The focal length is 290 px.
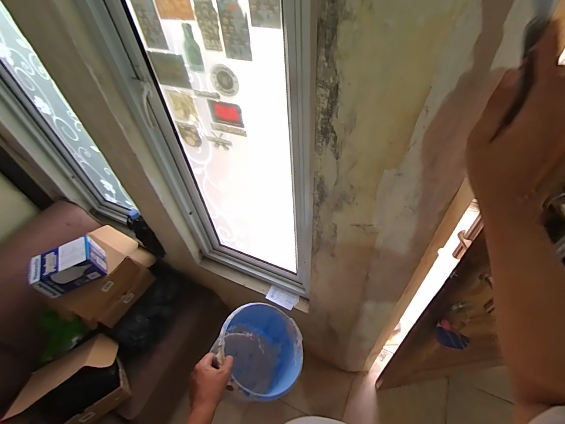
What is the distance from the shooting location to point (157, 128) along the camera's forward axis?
2.543 feet

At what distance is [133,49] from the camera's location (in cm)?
63.1

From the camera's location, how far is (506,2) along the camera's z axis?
0.288 m

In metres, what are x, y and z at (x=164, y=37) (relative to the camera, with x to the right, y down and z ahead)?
(-0.242, -0.358, 0.595)

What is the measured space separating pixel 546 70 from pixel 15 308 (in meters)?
1.935

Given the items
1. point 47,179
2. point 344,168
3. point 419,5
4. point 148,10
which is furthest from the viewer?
point 47,179

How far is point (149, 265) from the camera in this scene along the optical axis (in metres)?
1.311

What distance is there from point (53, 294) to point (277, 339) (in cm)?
93.1

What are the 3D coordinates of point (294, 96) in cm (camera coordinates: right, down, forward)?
(2.2, -21.6, 54.2)

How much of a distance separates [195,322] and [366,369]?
33.42 inches

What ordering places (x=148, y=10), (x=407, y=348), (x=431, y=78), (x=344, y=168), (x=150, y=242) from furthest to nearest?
1. (x=150, y=242)
2. (x=407, y=348)
3. (x=148, y=10)
4. (x=344, y=168)
5. (x=431, y=78)

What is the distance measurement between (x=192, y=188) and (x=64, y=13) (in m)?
0.524

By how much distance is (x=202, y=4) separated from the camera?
19.72 inches

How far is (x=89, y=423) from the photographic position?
3.625 ft

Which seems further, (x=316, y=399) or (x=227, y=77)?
(x=316, y=399)

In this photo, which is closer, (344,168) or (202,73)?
(344,168)

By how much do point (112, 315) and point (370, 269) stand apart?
1.129 metres

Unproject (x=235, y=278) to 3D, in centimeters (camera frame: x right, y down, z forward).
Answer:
(-19.7, 27.9, 121.0)

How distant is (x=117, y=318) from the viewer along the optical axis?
1256mm

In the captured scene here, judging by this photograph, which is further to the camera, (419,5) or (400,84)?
(400,84)

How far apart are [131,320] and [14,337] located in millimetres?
627

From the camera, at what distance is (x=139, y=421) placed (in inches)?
45.18

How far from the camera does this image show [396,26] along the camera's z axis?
33.0 centimetres
